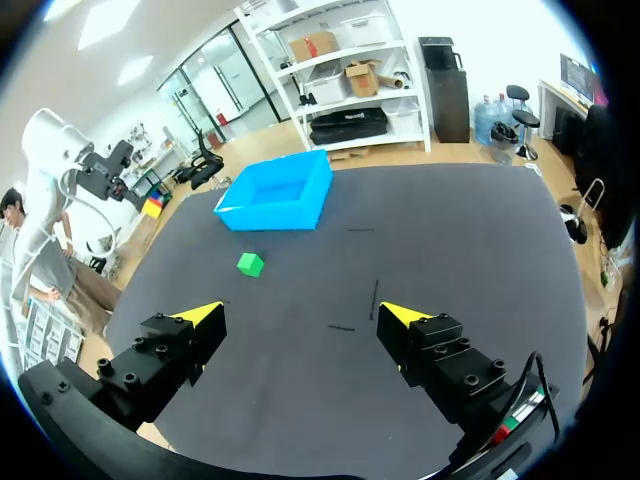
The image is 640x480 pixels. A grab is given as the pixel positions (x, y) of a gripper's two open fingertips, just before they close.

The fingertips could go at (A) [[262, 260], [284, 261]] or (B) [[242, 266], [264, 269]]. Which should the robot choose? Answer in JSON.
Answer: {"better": "B", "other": "finger_hits_object"}

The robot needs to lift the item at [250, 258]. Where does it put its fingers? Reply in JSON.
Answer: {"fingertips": [[243, 284], [262, 251]]}

